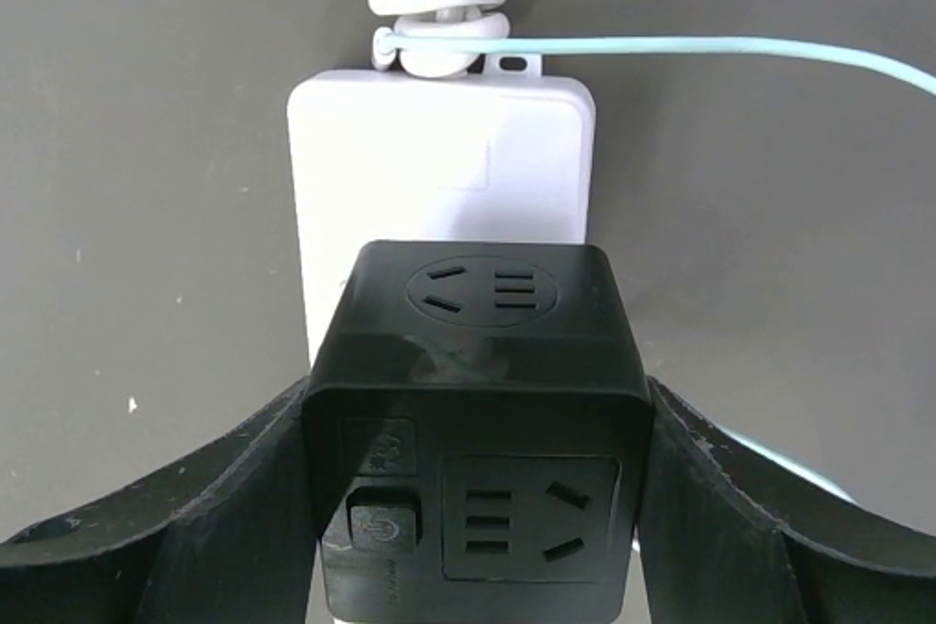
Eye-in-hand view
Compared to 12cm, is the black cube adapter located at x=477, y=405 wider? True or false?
False
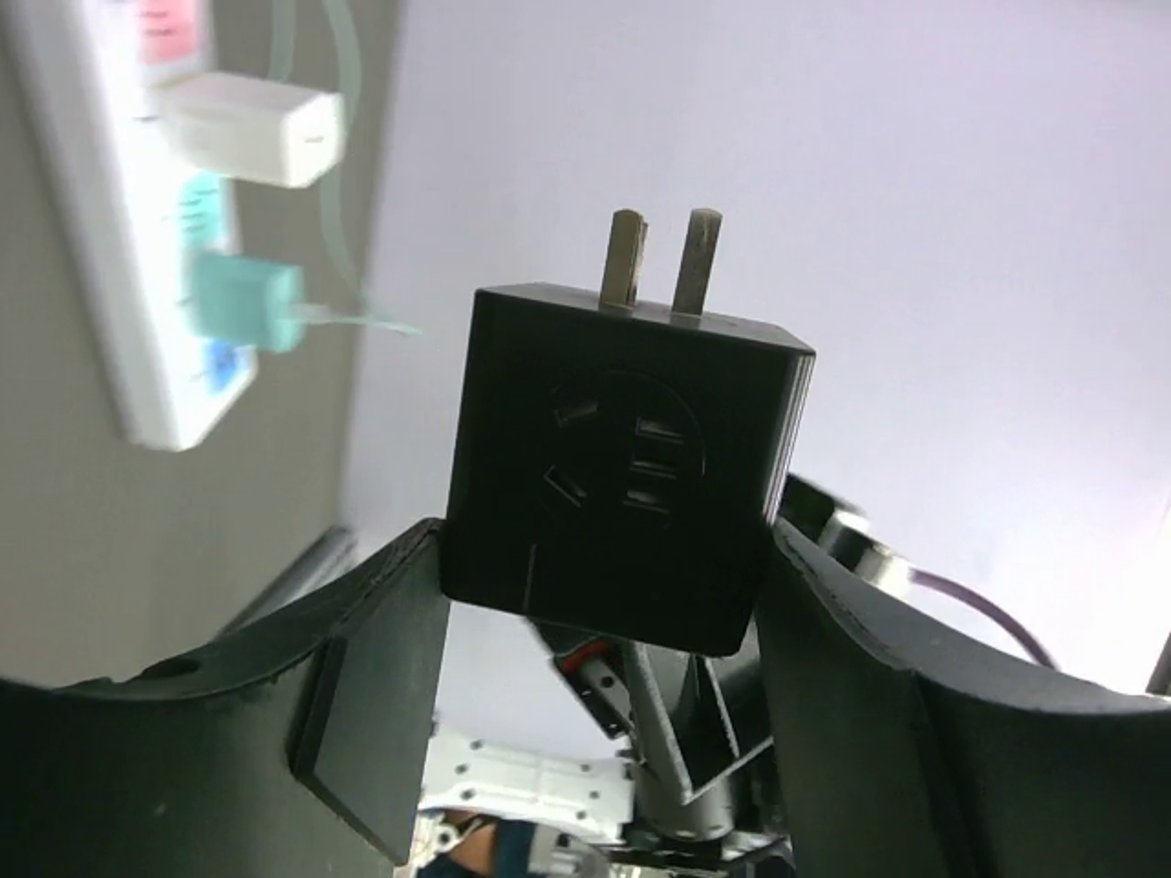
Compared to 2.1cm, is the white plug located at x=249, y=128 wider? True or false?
True
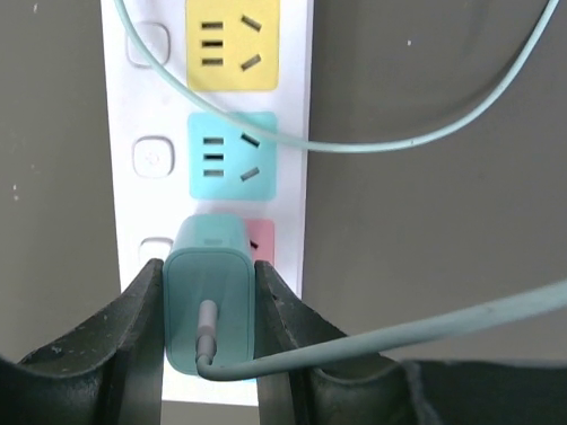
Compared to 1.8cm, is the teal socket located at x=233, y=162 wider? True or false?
True
